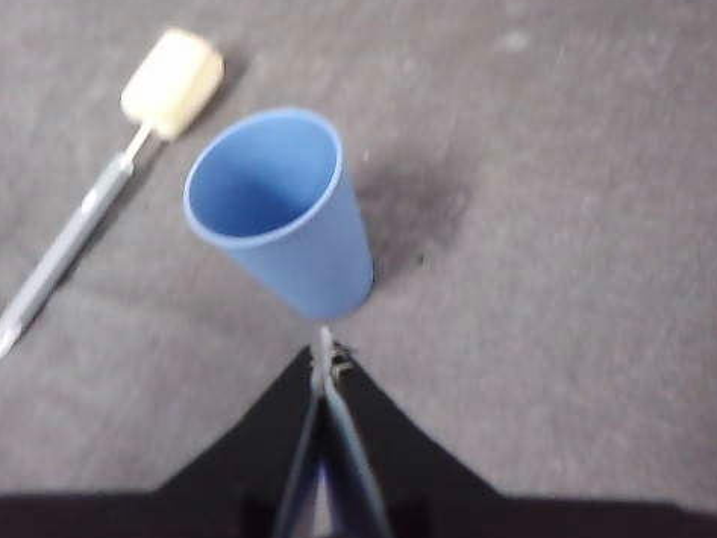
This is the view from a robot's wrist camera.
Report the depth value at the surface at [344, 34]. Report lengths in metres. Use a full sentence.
Looking through the camera, the surface at [344, 34] is about 0.525 metres away.
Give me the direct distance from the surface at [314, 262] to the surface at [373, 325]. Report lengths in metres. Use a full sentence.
The estimated distance from the surface at [373, 325] to the surface at [314, 262] is 0.074 metres.
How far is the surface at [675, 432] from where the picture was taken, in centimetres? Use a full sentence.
The range from the camera to the surface at [675, 432] is 32.4 centimetres.
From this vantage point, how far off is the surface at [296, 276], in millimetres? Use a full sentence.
Relative to the camera, the surface at [296, 276] sits at a depth of 339 millimetres.
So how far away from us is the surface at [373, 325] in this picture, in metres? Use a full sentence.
Seen from the camera, the surface at [373, 325] lies at a depth of 0.393 metres.
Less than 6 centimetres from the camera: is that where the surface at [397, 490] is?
nope
